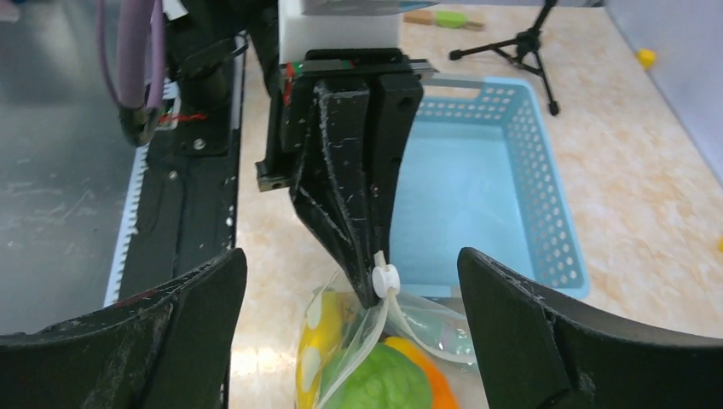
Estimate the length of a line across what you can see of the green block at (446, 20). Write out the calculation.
Physical size ≈ 5.7 cm
Edges: (436, 20), (466, 20)
Size in the image = 466 - 436 = 30 px
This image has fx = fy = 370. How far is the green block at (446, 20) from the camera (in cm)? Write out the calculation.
Depth = focal length * physical size / size in the image = 370 * 5.7 / 30 = 70.3 cm
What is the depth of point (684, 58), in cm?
62.7
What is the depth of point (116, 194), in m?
0.449
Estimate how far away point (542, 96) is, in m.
0.605
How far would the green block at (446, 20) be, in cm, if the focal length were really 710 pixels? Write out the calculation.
Depth = focal length * physical size / size in the image = 710 * 5.7 / 30 = 134.9 cm
